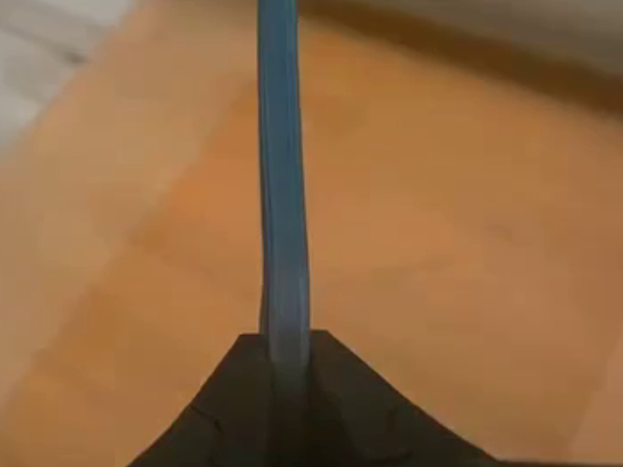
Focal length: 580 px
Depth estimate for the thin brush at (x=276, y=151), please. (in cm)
11.7 cm, roughly.
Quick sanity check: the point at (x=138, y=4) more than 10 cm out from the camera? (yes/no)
Yes.
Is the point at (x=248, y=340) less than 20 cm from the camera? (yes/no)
Yes.
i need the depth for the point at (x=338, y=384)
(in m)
Looks like 0.081 m.
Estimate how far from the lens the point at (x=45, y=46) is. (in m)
It's roughly 0.274 m from the lens.
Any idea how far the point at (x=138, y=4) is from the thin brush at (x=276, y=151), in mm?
That's roughly 208 mm.
